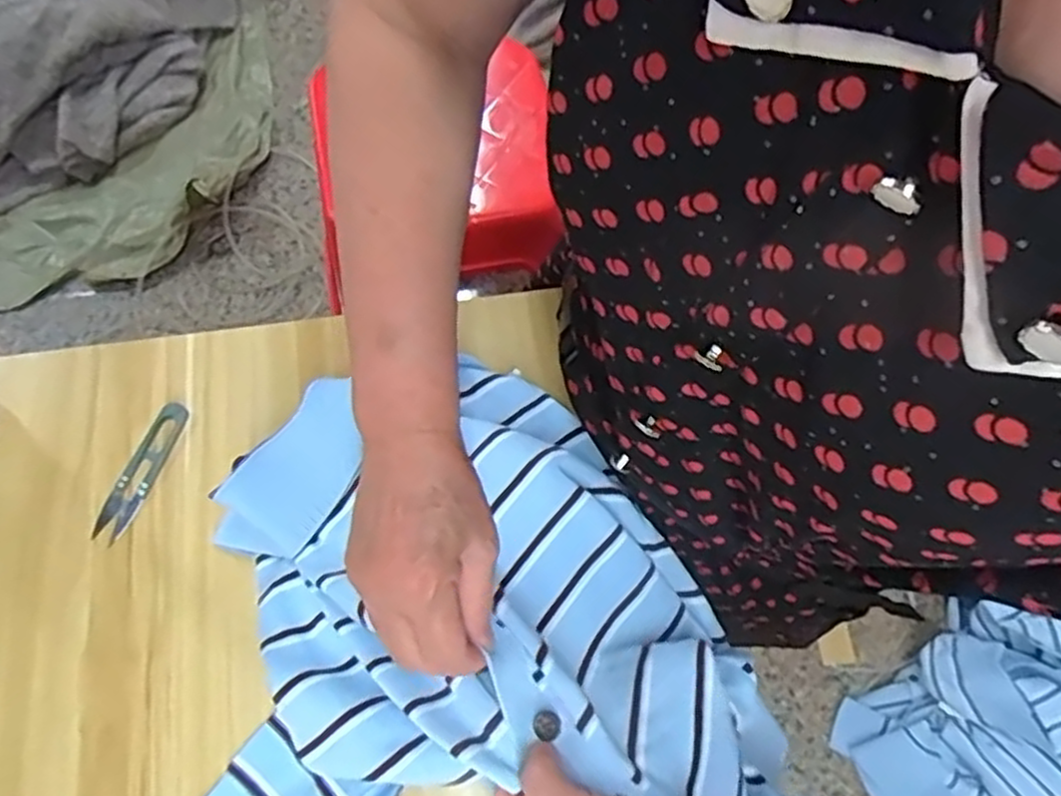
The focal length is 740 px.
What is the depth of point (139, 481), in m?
0.517
